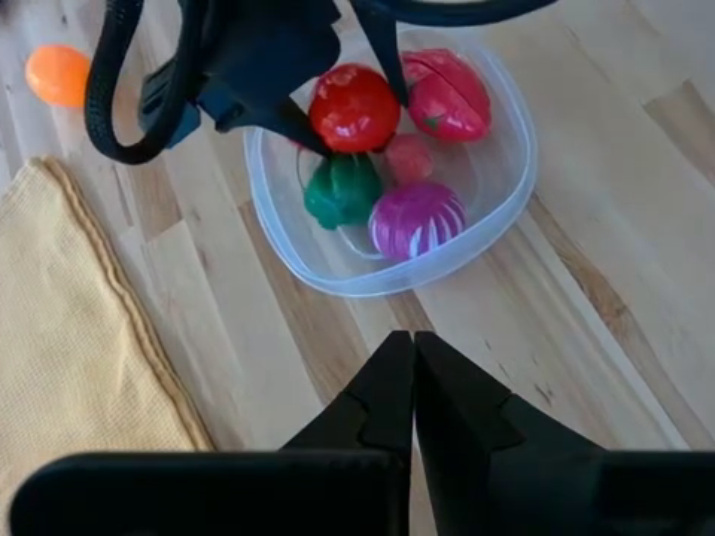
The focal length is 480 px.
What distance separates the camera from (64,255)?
1.214 ft

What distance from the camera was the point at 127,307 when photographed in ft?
1.121

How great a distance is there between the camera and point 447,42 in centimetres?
31.8

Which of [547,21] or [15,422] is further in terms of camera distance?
[15,422]

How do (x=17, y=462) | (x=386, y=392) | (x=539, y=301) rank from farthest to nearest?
(x=17, y=462)
(x=539, y=301)
(x=386, y=392)

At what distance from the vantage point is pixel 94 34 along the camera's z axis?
0.427 m

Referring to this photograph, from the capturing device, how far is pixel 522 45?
0.973ft

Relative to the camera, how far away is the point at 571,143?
27.4cm

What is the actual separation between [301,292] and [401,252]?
7.1cm

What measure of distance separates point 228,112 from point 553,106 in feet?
0.610

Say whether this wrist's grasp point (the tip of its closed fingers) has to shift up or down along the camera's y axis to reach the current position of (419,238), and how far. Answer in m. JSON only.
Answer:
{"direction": "up", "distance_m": 0.037}

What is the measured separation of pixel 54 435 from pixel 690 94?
0.453 metres

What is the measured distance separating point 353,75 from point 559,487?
0.840ft

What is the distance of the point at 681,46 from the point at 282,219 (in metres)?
0.258

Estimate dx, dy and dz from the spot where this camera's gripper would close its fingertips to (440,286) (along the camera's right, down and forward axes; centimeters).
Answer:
(3.4, -0.9, 17.2)

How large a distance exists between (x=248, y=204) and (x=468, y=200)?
0.149 m

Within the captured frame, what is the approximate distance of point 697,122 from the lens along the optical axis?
25.6cm

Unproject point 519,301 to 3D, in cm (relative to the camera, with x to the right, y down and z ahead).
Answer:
(9.0, 1.9, 26.5)

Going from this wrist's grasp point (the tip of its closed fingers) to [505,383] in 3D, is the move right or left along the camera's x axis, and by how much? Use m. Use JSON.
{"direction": "right", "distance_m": 0.066}

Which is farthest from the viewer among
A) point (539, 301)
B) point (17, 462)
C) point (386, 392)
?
point (17, 462)

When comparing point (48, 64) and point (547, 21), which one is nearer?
point (547, 21)

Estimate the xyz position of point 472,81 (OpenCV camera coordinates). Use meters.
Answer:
(0.067, -0.109, 0.278)

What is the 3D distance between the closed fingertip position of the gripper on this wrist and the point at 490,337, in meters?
0.169

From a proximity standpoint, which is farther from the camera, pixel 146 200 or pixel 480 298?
pixel 146 200

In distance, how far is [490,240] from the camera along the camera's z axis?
0.904 ft

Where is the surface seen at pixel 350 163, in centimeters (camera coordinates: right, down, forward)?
(-0.4, -6.3, 29.0)

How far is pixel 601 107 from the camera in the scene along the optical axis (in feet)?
0.896
